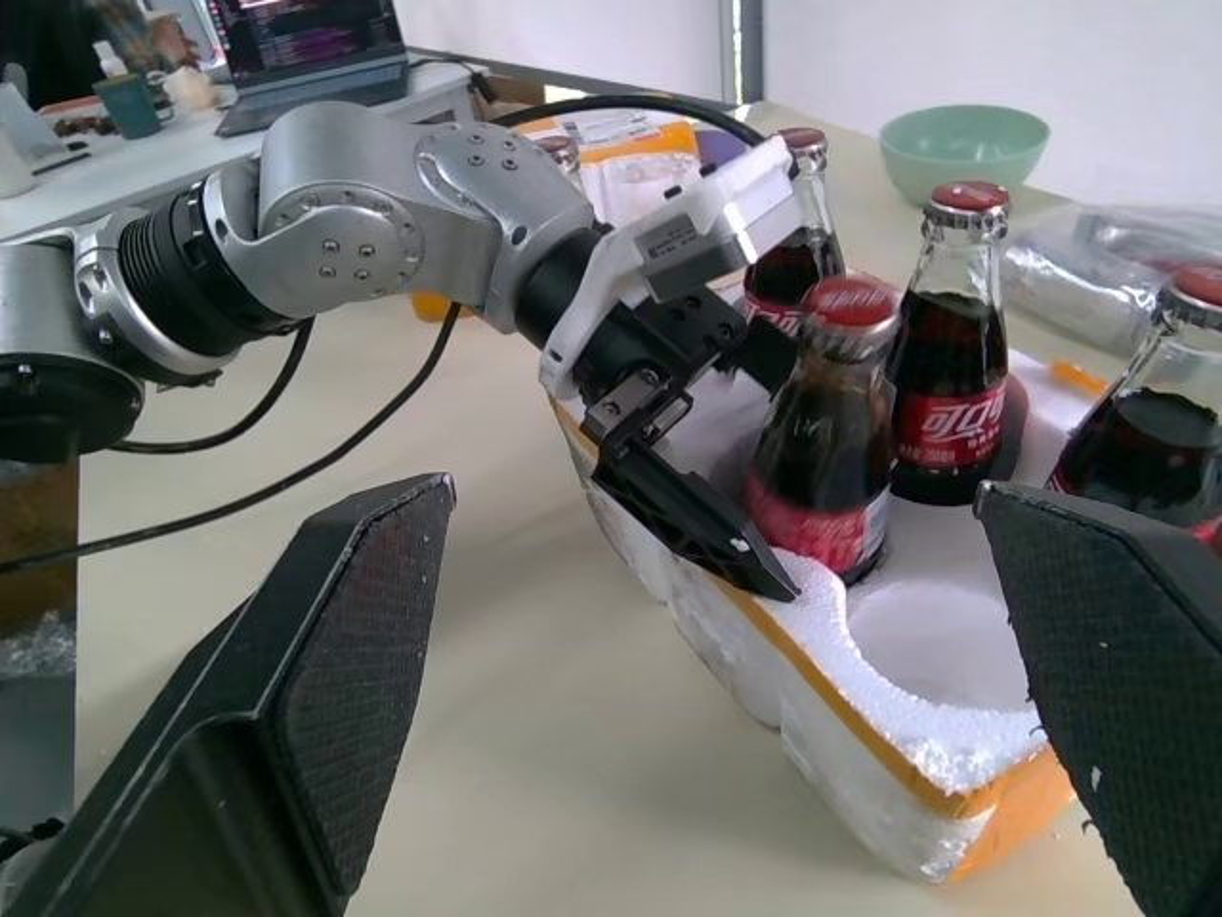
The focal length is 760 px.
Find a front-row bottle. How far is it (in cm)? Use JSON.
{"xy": [827, 430], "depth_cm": 25.5}
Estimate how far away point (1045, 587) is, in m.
0.086
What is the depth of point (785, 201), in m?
0.223
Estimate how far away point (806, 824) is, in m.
0.282
